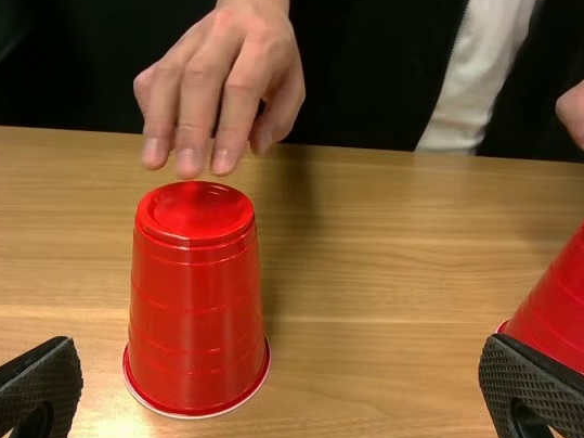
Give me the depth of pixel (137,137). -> It's about 580 millimeters away.
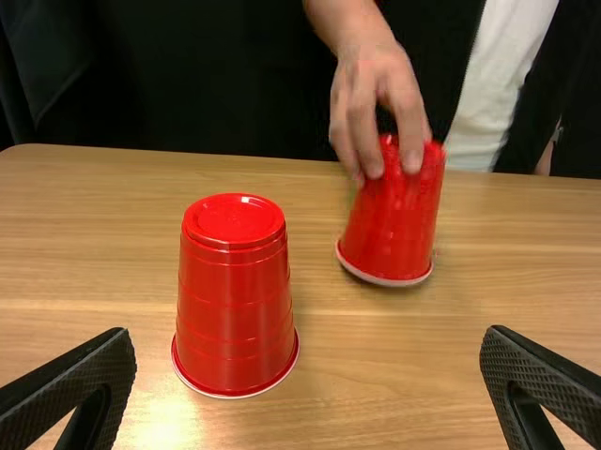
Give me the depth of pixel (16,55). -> It's about 579 millimeters away.
